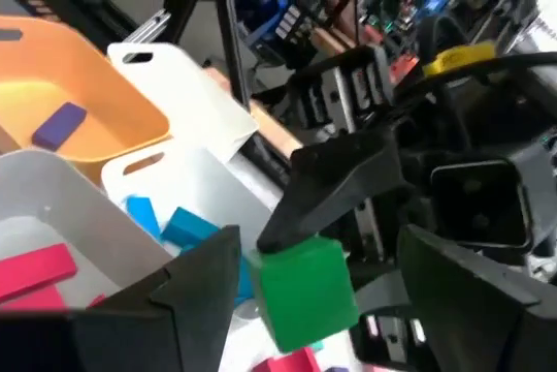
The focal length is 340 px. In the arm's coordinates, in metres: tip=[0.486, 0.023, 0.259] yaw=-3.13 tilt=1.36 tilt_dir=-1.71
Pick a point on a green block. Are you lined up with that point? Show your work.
Green block: at (300, 277)
Going straight down, the gripper lands at: (309, 249)
Offset right in the picture ≈ 0.001 m
Offset up in the picture ≈ -0.007 m
Picture right, in the arm's axes = (cos(yaw), sin(yaw)) = (cos(-3.13), sin(-3.13)) = (-1.000, -0.012)
Picture up, in the arm's axes = (-sin(yaw), cos(yaw)) = (0.012, -1.000)
Move = offset right × picture right + offset up × picture up = 0.001 × (-1.000, -0.012) + (-0.007) × (0.012, -1.000) = (-0.001, 0.007) m
Goal = tip + move = (0.486, 0.023) + (-0.001, 0.007) = (0.485, 0.030) m
Length of the move = √((-0.001)² + 0.007²) = 0.007 m
Lined up (within 0.02 m)? 0.007 < 0.02, so yes
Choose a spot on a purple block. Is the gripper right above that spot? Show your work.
Purple block: at (62, 123)
Going straight down, the gripper lands at: (309, 249)
Offset right in the picture ≈ -0.170 m
Offset up in the picture ≈ 0.274 m
Picture right, in the arm's axes = (cos(yaw), sin(yaw)) = (cos(-3.13), sin(-3.13)) = (-1.000, -0.012)
Picture up, in the arm's axes = (-sin(yaw), cos(yaw)) = (0.012, -1.000)
Move = offset right × picture right + offset up × picture up = -0.170 × (-1.000, -0.012) + 0.274 × (0.012, -1.000) = (0.173, -0.272) m
Goal = tip + move = (0.486, 0.023) + (0.173, -0.272) = (0.659, -0.249) m
Length of the move = √(0.173² + (-0.272)²) = 0.322 m
Lined up (within 0.02 m)? 0.322 ≥ 0.02, so no
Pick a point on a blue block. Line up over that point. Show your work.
Blue block: at (188, 230)
Going straight down, the gripper lands at: (309, 249)
Offset right in the picture ≈ 0.004 m
Offset up in the picture ≈ 0.188 m
Picture right, in the arm's axes = (cos(yaw), sin(yaw)) = (cos(-3.13), sin(-3.13)) = (-1.000, -0.012)
Picture up, in the arm's axes = (-sin(yaw), cos(yaw)) = (0.012, -1.000)
Move = offset right × picture right + offset up × picture up = 0.004 × (-1.000, -0.012) + 0.188 × (0.012, -1.000) = (-0.002, -0.188) m
Goal = tip + move = (0.486, 0.023) + (-0.002, -0.188) = (0.484, -0.165) m
Length of the move = √((-0.002)² + (-0.188)²) = 0.188 m
Already lined up (within 0.02 m)? 0.188 ≥ 0.02, so no
